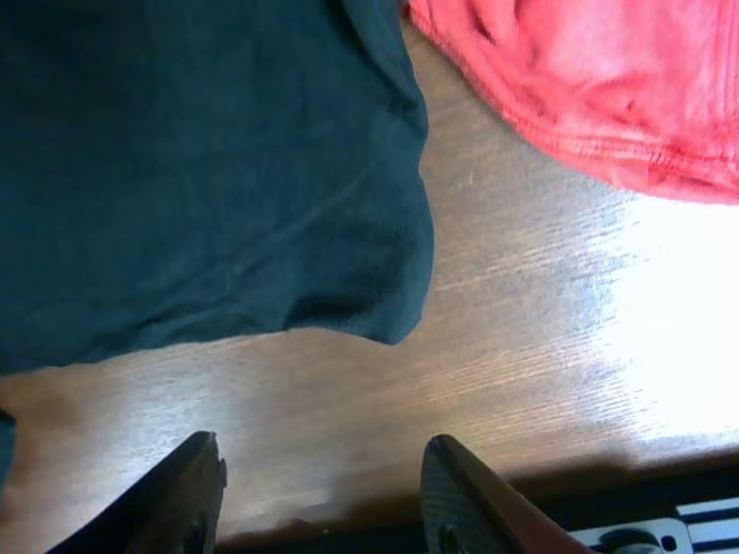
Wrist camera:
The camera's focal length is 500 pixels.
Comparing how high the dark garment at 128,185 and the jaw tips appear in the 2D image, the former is higher.
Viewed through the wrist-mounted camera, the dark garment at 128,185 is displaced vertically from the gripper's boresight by 0.4in up.
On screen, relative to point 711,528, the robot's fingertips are higher.
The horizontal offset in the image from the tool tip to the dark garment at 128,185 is 3.8in left.
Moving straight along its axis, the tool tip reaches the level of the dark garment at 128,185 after 6.8in.
